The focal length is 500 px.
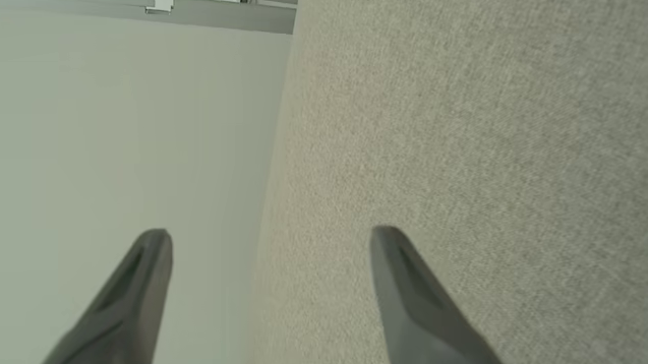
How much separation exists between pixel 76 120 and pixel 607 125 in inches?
29.68

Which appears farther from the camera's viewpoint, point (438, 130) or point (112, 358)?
point (438, 130)

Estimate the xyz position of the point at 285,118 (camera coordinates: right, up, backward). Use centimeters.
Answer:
(-3.5, 5.6, -44.6)

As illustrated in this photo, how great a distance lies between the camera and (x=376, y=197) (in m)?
0.255

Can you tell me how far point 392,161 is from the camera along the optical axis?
9.56 inches

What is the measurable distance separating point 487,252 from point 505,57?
0.067m

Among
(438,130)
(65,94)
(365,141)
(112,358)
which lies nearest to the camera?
(112,358)

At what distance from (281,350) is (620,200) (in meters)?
0.319

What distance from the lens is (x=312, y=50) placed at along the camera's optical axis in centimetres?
36.3

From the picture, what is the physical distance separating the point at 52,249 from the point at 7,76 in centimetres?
31.1

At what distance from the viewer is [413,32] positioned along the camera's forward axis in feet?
0.756

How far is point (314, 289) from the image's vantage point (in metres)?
0.332

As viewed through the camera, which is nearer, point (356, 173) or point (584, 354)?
point (584, 354)

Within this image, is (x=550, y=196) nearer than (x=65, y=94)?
Yes

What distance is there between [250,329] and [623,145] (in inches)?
18.37

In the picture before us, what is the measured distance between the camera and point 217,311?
0.999m

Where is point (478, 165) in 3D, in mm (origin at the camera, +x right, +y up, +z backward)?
(55, 6, -189)

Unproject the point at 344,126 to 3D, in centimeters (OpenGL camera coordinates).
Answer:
(1.1, 3.2, -29.5)

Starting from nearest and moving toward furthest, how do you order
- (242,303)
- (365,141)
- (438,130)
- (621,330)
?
(621,330)
(438,130)
(365,141)
(242,303)

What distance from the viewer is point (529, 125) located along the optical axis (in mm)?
169

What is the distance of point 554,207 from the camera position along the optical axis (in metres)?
0.161

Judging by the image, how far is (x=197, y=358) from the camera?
1.053m

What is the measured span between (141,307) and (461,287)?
143 millimetres
